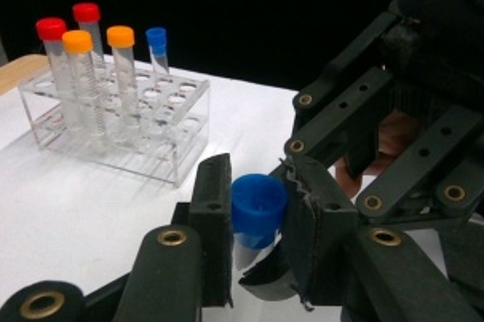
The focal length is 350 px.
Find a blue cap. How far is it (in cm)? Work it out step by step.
Location: (259, 192)
Edge pixels: (259, 174), (259, 247)
Size in pixels = 247 - 174 = 73 px
Real size ≈ 2.2 cm
Depth = focal length * real size / size in pixels = 350 * 2.2 / 73 = 10.5 cm
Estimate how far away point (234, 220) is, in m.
0.102
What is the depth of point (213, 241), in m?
0.076
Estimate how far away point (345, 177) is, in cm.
16.3
